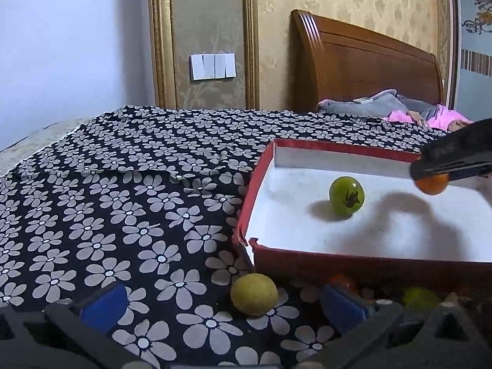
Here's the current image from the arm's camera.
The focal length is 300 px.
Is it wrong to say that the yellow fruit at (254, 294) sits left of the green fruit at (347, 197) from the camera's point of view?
No.
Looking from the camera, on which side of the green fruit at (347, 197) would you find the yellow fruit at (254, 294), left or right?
Left.
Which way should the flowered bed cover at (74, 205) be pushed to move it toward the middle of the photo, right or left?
Right.
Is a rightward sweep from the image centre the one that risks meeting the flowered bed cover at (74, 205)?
No.
